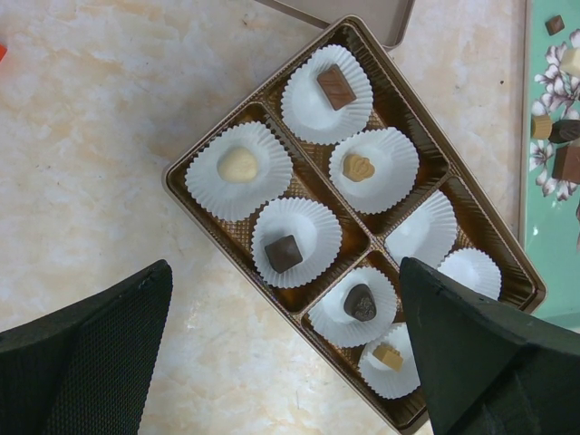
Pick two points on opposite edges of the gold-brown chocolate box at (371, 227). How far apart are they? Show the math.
Real span ≈ 20.1 cm
Opposite edges: (278, 310), (456, 153)
Span in the image = sqrt((456 - 278)^2 + (310 - 153)^2) = 237 px
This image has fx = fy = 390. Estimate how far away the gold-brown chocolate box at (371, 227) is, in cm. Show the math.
Depth = focal length * real span / span in the image = 390 * 20.1 / 237 = 33.1 cm
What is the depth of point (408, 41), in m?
0.371
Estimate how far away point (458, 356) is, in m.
0.098
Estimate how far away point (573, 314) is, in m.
0.451
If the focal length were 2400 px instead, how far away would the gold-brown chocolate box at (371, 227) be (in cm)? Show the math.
Depth = focal length * real span / span in the image = 2400 * 20.1 / 237 = 203.5 cm
